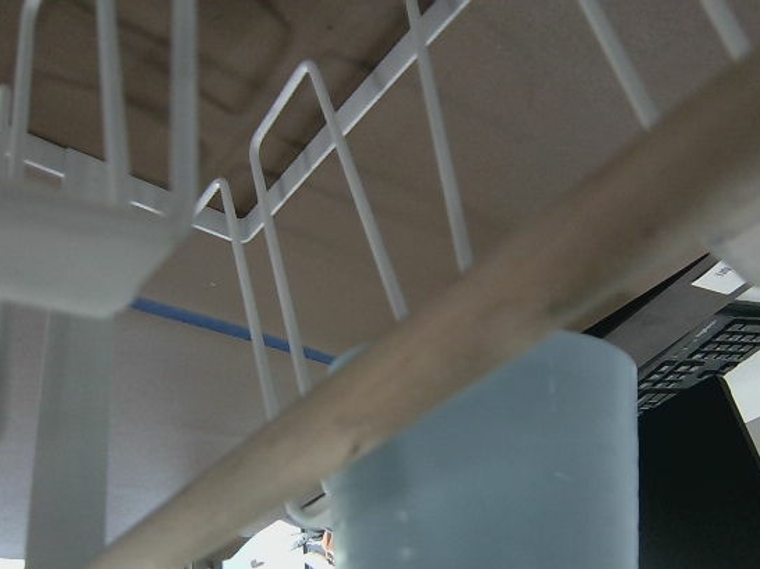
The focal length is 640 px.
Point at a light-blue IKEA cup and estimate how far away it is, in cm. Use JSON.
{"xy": [487, 527], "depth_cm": 10.3}
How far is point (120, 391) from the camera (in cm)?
38.9
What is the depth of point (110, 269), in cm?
7.9
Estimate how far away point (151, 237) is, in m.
0.077
